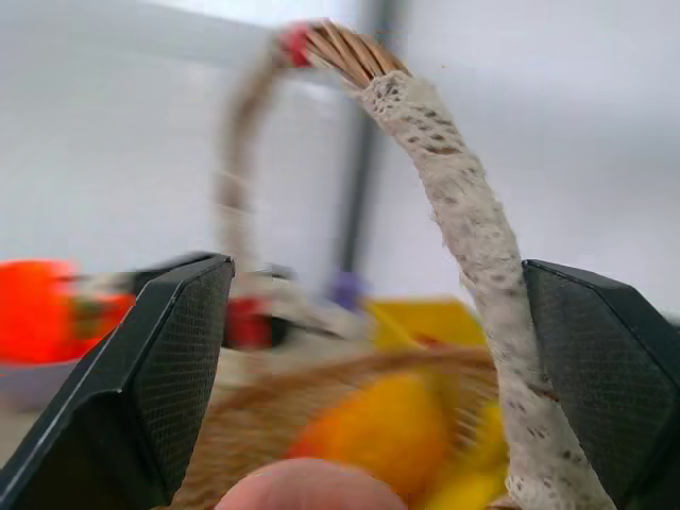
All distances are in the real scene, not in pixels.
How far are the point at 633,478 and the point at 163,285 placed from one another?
0.082 meters

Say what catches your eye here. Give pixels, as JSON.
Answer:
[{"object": "pink peach", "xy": [302, 487]}, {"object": "mango", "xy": [388, 424]}]

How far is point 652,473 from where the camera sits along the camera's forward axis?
6.1 cm

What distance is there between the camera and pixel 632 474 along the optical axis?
64mm

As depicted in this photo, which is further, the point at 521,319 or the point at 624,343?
the point at 521,319

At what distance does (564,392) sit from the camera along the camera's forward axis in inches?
3.19

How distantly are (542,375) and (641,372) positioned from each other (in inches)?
1.22

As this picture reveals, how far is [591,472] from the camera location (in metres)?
0.089

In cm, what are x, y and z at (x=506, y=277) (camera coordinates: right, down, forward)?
(4.0, 0.5, 9.7)

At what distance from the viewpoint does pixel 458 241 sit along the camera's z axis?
3.98 inches

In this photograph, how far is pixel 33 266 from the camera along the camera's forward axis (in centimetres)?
31.6

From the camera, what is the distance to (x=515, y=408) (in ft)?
0.312

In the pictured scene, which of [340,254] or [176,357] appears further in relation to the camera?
[340,254]

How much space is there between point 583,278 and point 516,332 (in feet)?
0.071

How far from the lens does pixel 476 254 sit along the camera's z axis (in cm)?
9.8

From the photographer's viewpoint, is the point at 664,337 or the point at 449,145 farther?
the point at 449,145

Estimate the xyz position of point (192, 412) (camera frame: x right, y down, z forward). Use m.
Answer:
(-0.026, 0.029, 0.075)
